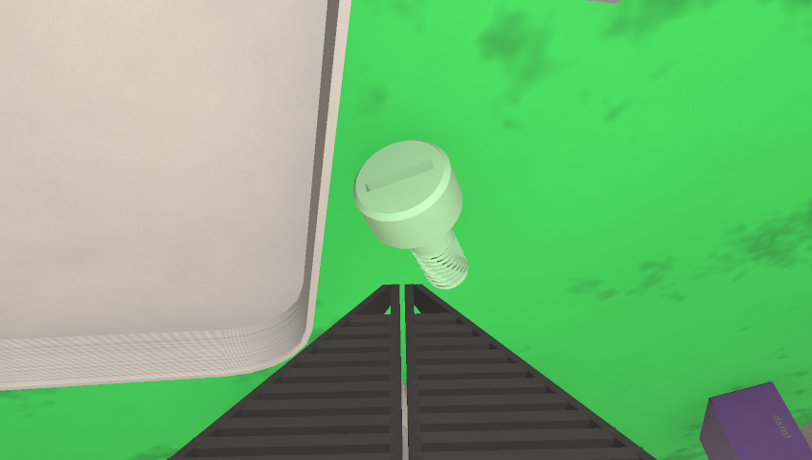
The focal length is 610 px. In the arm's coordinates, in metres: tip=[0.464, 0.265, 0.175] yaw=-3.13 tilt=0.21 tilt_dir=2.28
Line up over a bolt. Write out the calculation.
Bolt: at (415, 206)
Where the gripper would land: (356, 46)
Gap right in the picture ~ 0.012 m
Gap up in the picture ~ -0.033 m
Picture right, in the arm's axes = (cos(yaw), sin(yaw)) = (cos(-3.13), sin(-3.13)) = (-1.000, -0.012)
Picture up, in the arm's axes = (-sin(yaw), cos(yaw)) = (0.012, -1.000)
Move = gap right * picture right + gap up * picture up = 0.012 * (-1.000, -0.012) + (-0.033) * (0.012, -1.000) = (-0.012, 0.033) m
New position = tip + move = (0.464, 0.265) + (-0.012, 0.033) = (0.452, 0.298) m
Length of the move = sqrt((-0.012)**2 + 0.033**2) = 0.035 m
Lined up already (within 0.02 m)? 0.035 >= 0.02, so no
